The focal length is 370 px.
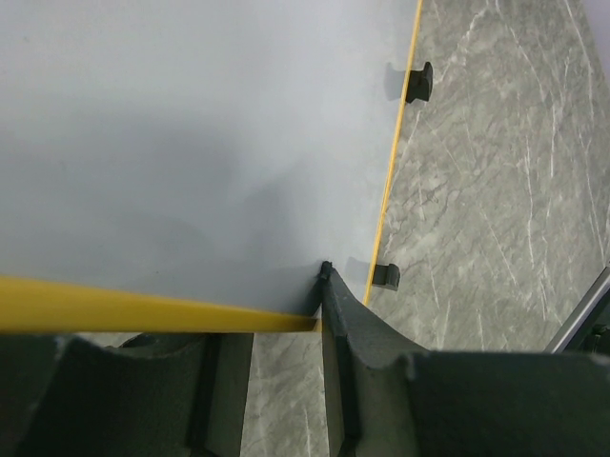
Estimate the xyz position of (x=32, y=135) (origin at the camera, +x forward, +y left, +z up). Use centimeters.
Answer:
(6.3, 4.6, 1.6)

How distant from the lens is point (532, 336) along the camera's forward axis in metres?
0.36

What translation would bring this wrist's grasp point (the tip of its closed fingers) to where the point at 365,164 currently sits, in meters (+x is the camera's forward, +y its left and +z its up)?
(0.051, -0.039, 0.054)

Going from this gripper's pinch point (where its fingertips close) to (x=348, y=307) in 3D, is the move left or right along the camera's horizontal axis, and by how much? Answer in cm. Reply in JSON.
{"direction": "right", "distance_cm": 1.8}

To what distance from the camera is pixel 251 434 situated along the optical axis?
21.7 centimetres

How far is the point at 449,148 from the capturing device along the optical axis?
12.46 inches

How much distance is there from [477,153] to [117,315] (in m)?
0.34

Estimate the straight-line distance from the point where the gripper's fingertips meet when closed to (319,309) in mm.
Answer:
19

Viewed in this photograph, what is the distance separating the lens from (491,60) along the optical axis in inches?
13.96

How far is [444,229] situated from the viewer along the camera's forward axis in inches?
12.08

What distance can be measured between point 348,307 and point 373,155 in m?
0.13

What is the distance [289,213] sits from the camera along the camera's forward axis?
132 millimetres

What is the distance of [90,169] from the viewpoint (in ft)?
0.23

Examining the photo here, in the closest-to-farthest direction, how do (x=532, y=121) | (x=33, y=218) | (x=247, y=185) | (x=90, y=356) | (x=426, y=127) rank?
1. (x=90, y=356)
2. (x=33, y=218)
3. (x=247, y=185)
4. (x=426, y=127)
5. (x=532, y=121)

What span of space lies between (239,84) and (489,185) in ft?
0.99

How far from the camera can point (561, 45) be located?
0.42 metres

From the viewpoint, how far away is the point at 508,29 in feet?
1.22

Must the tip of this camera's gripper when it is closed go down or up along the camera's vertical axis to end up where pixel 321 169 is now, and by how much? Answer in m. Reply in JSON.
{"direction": "up", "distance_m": 0.043}

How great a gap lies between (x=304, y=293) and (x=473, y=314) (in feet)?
0.77

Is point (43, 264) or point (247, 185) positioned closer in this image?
point (43, 264)

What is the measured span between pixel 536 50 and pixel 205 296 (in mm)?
457

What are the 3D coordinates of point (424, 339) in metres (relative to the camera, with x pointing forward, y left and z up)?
(0.289, -0.094, -0.084)

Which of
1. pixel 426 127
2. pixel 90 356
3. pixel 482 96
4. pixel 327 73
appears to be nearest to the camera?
pixel 90 356

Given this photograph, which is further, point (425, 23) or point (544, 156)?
point (544, 156)

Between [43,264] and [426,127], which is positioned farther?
[426,127]

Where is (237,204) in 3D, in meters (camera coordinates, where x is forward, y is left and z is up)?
(0.106, 0.019, 0.008)
